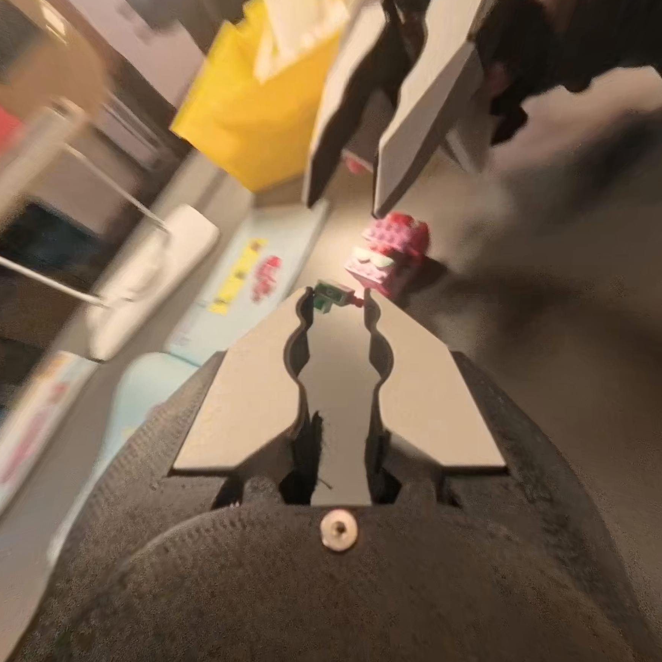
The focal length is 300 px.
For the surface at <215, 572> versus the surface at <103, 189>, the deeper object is the surface at <103, 189>.
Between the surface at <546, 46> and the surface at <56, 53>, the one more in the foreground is the surface at <546, 46>.
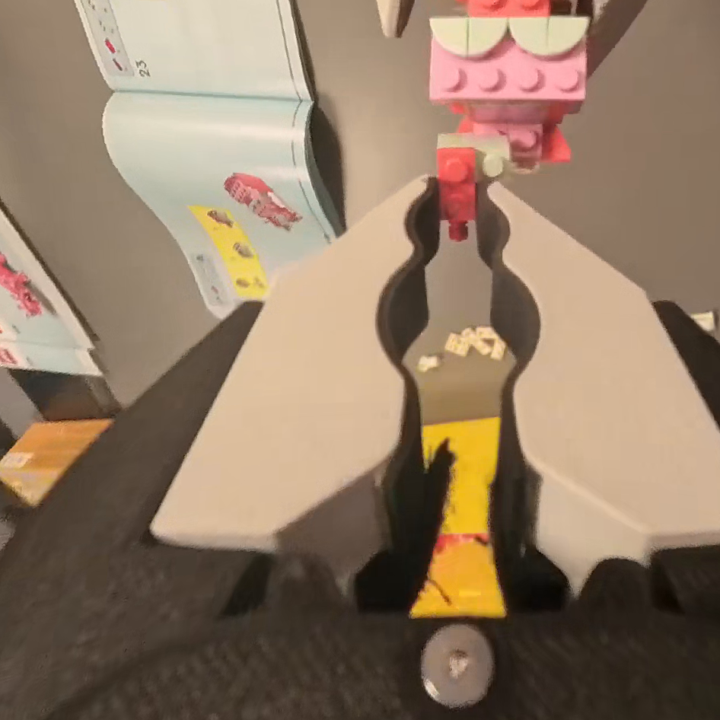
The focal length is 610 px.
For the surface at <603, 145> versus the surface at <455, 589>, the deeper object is the surface at <455, 589>.
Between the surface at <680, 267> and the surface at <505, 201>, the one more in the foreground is the surface at <505, 201>.
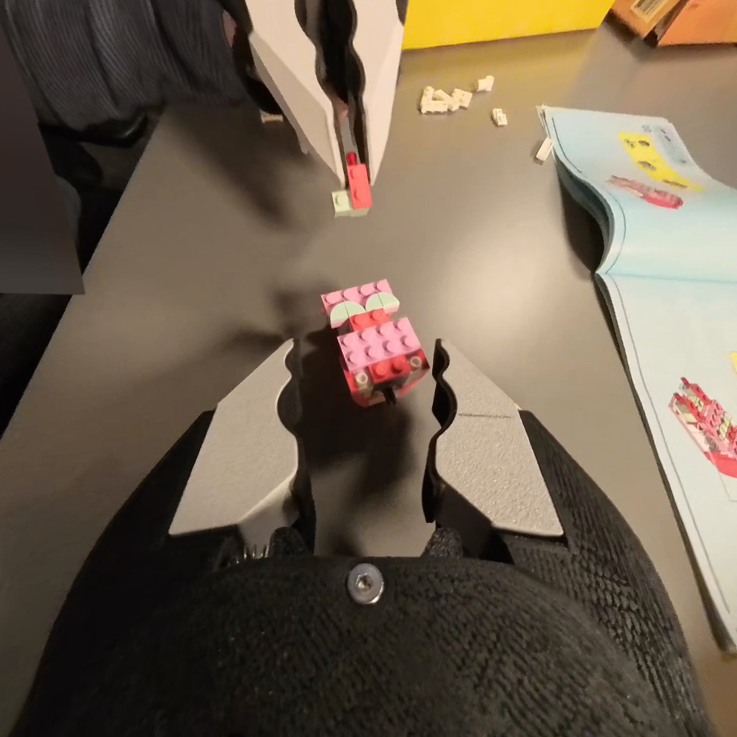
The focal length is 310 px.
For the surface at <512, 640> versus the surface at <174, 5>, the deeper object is the surface at <174, 5>.
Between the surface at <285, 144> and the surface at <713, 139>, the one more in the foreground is the surface at <285, 144>.
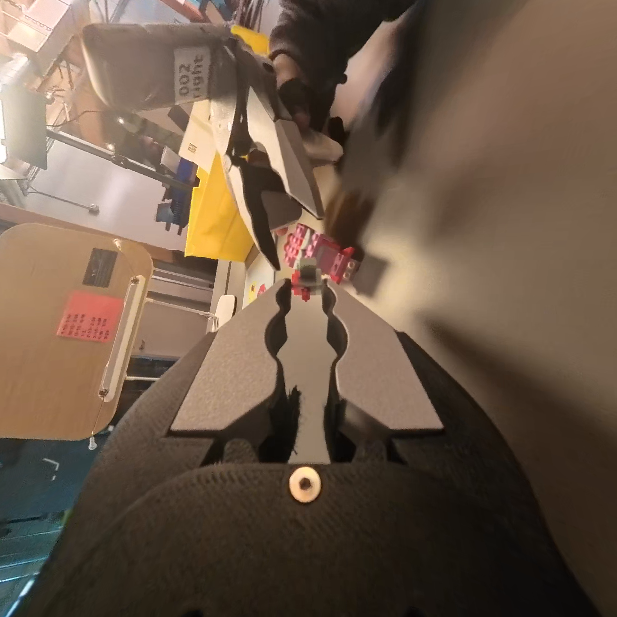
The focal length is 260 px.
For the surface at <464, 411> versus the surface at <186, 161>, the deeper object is the surface at <186, 161>.
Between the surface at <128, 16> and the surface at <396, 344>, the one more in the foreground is the surface at <396, 344>.
